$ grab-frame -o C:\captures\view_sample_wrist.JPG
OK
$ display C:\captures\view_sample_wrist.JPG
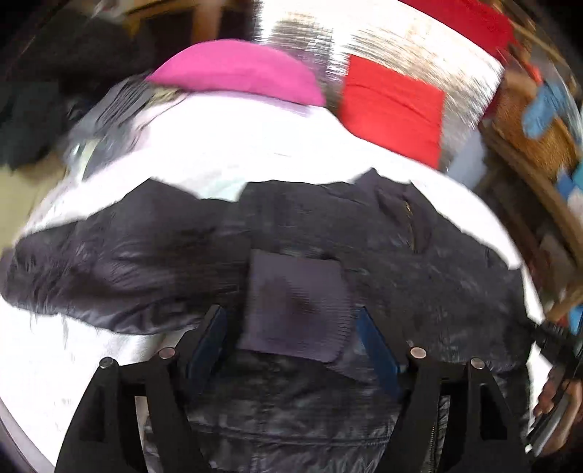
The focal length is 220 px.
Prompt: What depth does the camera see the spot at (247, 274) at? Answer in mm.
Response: 196

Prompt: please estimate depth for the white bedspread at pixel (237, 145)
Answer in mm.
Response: 395

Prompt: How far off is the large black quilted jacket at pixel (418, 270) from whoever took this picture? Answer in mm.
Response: 253

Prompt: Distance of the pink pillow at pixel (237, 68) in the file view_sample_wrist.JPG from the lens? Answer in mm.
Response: 333

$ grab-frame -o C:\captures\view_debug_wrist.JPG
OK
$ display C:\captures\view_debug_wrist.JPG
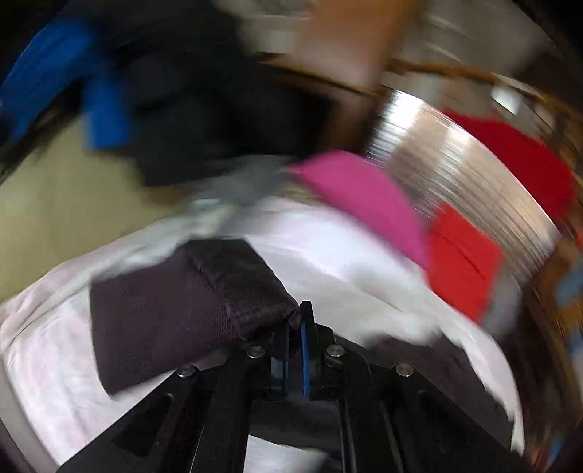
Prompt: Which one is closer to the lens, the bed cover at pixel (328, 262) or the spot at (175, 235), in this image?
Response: spot at (175, 235)

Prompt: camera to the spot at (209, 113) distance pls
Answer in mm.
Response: 308

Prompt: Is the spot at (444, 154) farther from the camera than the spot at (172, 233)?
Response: Yes.

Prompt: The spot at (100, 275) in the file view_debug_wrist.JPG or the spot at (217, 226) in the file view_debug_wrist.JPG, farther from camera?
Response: spot at (217, 226) in the file view_debug_wrist.JPG

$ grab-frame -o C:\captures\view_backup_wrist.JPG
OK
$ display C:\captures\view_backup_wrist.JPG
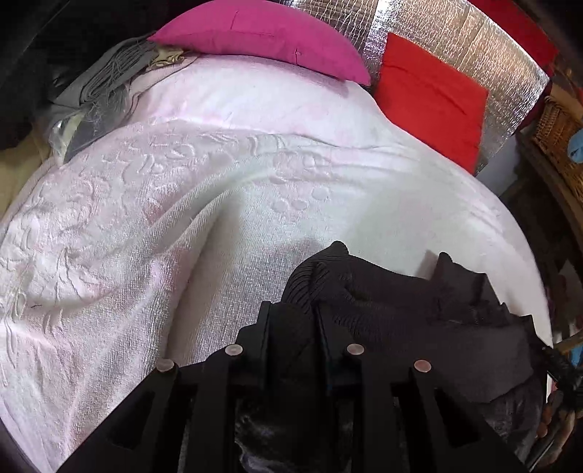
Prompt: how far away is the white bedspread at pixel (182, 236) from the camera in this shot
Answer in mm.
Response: 170

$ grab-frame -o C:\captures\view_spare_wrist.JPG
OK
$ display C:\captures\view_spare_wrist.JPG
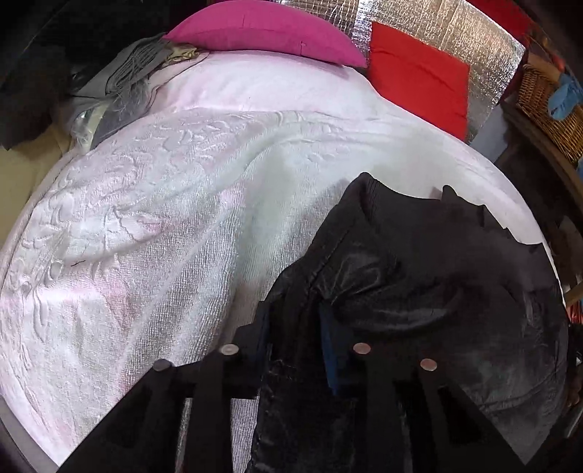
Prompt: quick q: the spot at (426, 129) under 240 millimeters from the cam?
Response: No.

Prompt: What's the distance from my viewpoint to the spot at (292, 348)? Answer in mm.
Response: 103

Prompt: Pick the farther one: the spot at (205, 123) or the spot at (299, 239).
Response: spot at (205, 123)

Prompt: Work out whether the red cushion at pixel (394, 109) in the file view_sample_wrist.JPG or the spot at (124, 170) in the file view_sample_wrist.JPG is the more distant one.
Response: red cushion at pixel (394, 109) in the file view_sample_wrist.JPG

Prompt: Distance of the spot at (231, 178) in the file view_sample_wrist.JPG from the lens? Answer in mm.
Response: 324

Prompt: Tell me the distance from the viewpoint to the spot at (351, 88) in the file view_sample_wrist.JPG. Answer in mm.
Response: 589

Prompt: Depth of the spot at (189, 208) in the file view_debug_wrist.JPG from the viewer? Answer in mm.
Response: 444

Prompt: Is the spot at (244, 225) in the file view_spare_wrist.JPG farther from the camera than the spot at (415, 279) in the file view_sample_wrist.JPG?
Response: No.

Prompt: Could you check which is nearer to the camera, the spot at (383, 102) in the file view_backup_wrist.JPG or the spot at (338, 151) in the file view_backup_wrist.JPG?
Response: spot at (338, 151) in the file view_backup_wrist.JPG

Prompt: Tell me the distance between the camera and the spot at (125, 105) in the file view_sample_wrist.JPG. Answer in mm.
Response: 310

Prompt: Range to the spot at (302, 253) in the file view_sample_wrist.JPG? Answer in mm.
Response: 234

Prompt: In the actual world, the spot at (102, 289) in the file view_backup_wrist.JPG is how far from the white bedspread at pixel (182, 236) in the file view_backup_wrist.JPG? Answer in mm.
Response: 88

